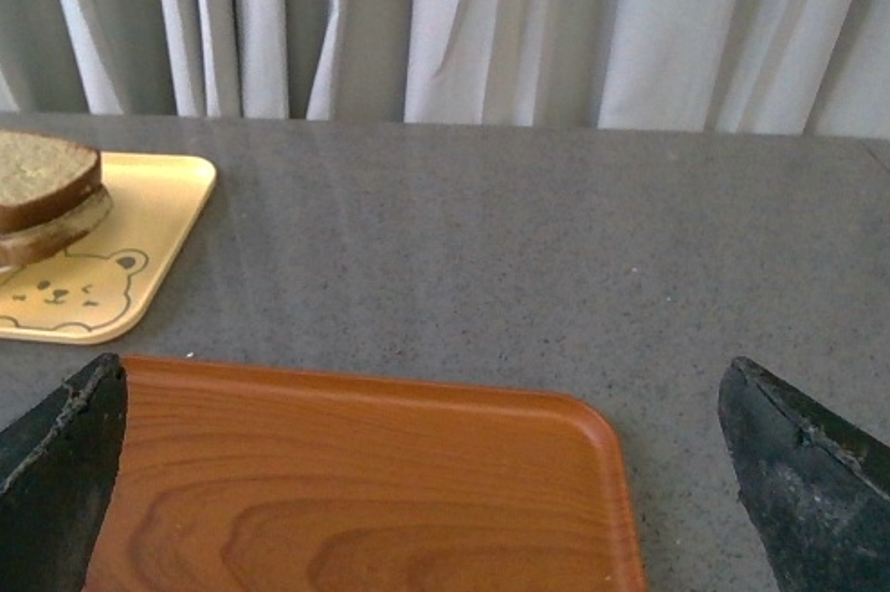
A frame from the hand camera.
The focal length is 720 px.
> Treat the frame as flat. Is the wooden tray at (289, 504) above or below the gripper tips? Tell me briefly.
In the frame, the wooden tray at (289, 504) is below the gripper tips.
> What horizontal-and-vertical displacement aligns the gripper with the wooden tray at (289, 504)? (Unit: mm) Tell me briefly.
Approximately 45 mm left and 232 mm down.
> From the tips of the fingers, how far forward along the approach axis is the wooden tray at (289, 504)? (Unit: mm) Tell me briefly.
Close to 159 mm.
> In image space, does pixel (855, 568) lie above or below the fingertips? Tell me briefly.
In the picture, pixel (855, 568) is below the fingertips.
